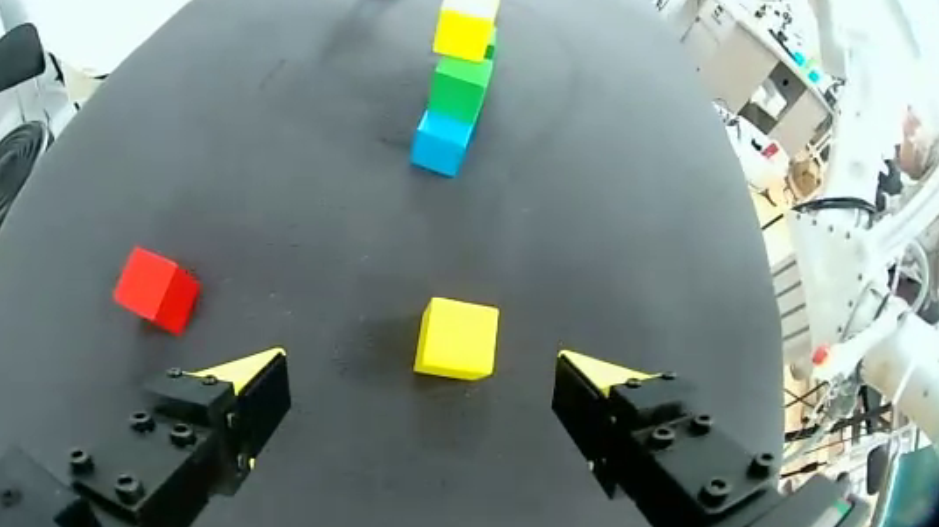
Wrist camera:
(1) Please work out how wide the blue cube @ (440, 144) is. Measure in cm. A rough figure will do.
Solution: 3 cm
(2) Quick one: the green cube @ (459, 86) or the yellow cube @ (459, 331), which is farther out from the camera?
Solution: The green cube
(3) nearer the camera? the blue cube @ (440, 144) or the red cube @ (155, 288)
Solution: The red cube
